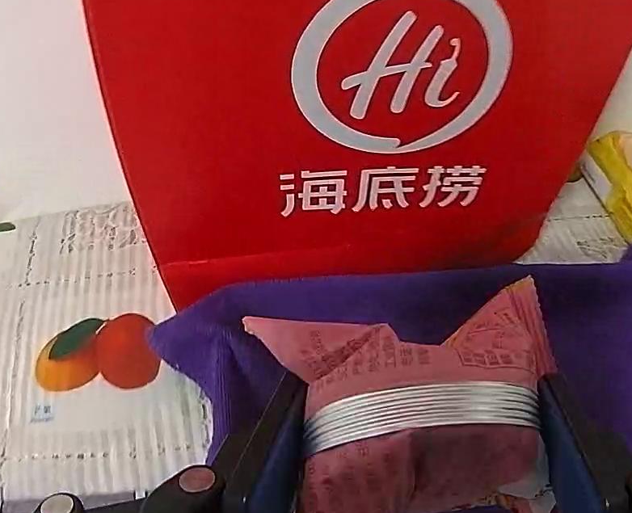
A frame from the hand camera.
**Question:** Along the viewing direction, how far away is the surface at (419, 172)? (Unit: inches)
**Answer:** 8.7

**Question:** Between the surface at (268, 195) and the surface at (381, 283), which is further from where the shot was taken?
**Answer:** surface at (381, 283)

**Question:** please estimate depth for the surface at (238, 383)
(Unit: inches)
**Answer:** 9.0

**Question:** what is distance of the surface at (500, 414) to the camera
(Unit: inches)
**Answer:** 3.5

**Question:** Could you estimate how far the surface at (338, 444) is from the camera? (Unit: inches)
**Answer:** 3.6

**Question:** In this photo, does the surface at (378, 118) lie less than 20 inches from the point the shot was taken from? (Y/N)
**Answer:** Y.

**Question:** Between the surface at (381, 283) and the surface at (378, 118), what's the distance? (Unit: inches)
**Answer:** 3.8

